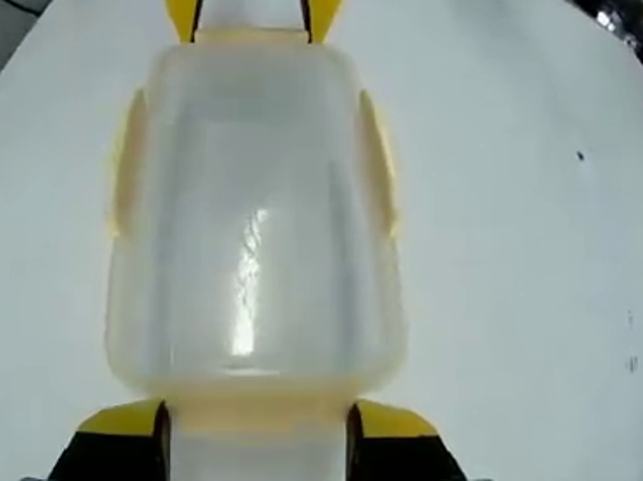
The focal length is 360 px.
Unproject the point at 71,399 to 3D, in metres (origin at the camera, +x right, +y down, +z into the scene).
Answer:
(-0.132, 0.089, 0.150)

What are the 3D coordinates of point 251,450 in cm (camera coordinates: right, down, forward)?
(-3.2, 10.9, 16.3)

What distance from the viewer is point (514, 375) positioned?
0.208 metres

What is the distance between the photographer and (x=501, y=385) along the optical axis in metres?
0.203

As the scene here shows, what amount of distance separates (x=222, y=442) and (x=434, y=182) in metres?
0.212

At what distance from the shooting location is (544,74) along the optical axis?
0.360m

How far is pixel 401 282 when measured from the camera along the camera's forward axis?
214 millimetres

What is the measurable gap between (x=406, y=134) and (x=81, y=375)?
0.878 ft

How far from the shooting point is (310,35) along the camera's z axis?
18.1 centimetres

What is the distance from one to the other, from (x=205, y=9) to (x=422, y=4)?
0.250 metres

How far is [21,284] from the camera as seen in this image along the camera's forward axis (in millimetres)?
165

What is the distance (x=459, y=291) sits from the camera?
0.221 meters

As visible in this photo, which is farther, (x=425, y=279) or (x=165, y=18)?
(x=165, y=18)

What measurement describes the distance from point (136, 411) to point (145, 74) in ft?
0.829

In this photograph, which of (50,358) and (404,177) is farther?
(404,177)

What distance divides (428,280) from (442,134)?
0.122 m

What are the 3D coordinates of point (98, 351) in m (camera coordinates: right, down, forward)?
(-0.118, 0.061, 0.164)

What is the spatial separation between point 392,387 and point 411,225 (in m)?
0.101

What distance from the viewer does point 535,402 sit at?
0.667ft

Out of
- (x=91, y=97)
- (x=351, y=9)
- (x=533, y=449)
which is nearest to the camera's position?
(x=533, y=449)

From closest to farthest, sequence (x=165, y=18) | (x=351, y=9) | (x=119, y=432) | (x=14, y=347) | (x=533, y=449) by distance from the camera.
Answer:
(x=119, y=432) < (x=14, y=347) < (x=533, y=449) < (x=165, y=18) < (x=351, y=9)

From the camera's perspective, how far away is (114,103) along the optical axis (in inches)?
8.89

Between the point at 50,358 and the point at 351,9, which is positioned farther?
the point at 351,9
